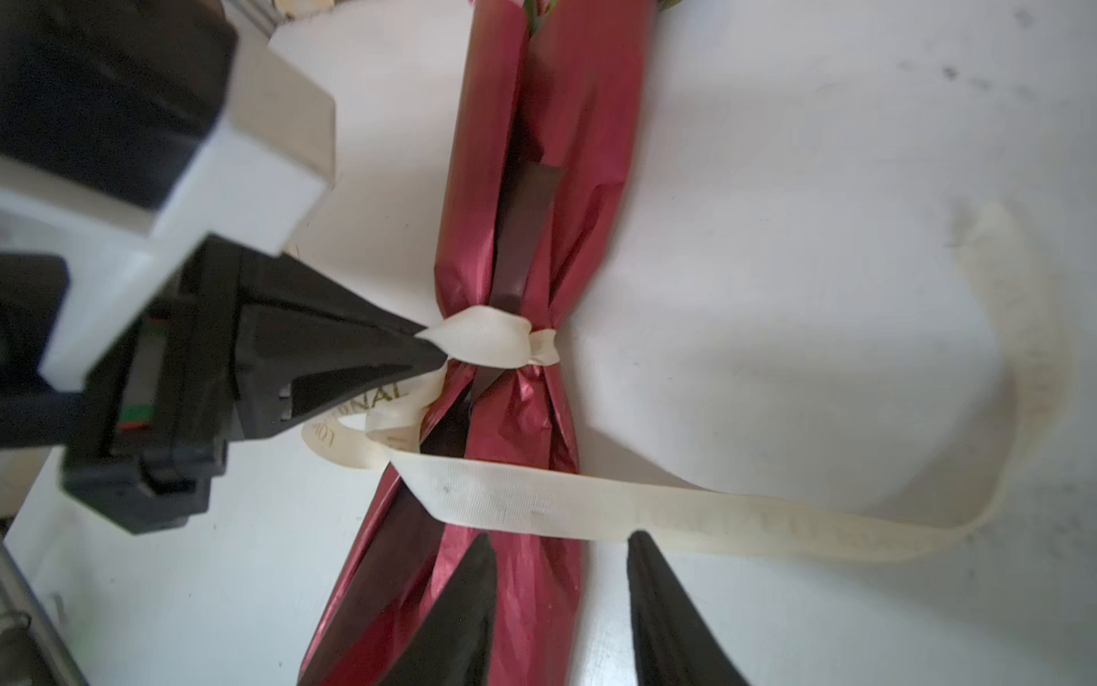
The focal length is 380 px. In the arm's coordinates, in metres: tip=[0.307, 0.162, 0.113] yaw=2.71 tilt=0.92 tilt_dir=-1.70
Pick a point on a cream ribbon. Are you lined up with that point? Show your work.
Cream ribbon: pixel (477, 494)
Going straight down, the gripper lands at: (635, 528)
Error right in the image ≈ -0.053 m
Error up in the image ≈ 0.014 m
Image right, in the arm's axes = (cos(yaw), sin(yaw)) = (cos(2.71), sin(2.71)) = (-0.908, 0.418)
Image up, in the arm's axes = (-sin(yaw), cos(yaw)) = (-0.418, -0.908)
Move = error right · image right + error up · image up = -0.053 · (-0.908, 0.418) + 0.014 · (-0.418, -0.908) = (0.042, -0.035) m
Goal = tip + move = (0.307, 0.162) + (0.042, -0.035) = (0.349, 0.127) m
Distance to move = √(0.042² + (-0.035)²) = 0.055 m
Lined up (within 0.02 m)? 0.055 ≥ 0.02, so no
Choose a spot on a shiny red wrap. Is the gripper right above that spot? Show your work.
Shiny red wrap: pixel (550, 89)
Going straight down, the gripper lands at: (635, 528)
Error right in the image ≈ -0.013 m
Error up in the image ≈ 0.199 m
Image right, in the arm's axes = (cos(yaw), sin(yaw)) = (cos(2.71), sin(2.71)) = (-0.908, 0.418)
Image up, in the arm's axes = (-sin(yaw), cos(yaw)) = (-0.418, -0.908)
Move = error right · image right + error up · image up = -0.013 · (-0.908, 0.418) + 0.199 · (-0.418, -0.908) = (-0.071, -0.186) m
Goal = tip + move = (0.307, 0.162) + (-0.071, -0.186) = (0.236, -0.024) m
Distance to move = √((-0.071)² + (-0.186)²) = 0.199 m
Lined up (within 0.02 m)? 0.199 ≥ 0.02, so no
